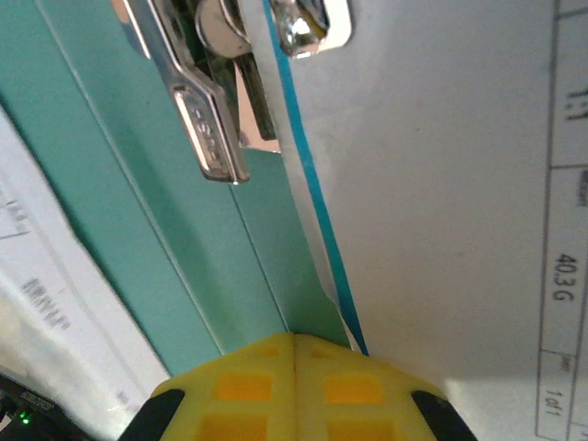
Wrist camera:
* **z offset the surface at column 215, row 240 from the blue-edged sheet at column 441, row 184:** 3.1 centimetres
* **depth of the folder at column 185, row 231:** 8.1 centimetres
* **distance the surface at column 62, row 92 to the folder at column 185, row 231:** 3.7 centimetres
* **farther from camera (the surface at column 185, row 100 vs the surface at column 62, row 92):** The surface at column 62, row 92
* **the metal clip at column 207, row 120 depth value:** 5.2 centimetres
